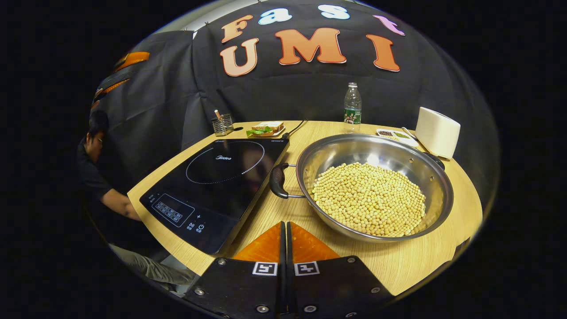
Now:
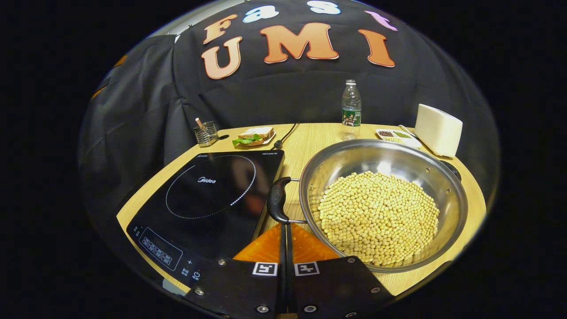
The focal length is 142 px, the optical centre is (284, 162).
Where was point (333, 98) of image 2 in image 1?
[339, 98]
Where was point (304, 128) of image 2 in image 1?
[311, 124]
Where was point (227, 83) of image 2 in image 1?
[244, 80]
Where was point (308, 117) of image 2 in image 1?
[315, 115]
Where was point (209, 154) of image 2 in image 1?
[225, 140]
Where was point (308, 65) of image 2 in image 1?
[318, 68]
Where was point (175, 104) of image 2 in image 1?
[194, 96]
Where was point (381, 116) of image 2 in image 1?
[384, 118]
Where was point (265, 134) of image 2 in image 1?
[275, 127]
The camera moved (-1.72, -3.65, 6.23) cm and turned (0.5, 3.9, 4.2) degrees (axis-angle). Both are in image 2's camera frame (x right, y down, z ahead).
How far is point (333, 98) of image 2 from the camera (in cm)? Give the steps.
In image 1: (339, 98)
Lens distortion: too large to triangulate
Estimated depth: about 60.1 cm
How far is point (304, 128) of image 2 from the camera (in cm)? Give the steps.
In image 1: (311, 124)
Lens distortion: too large to triangulate
Estimated depth: about 60.4 cm
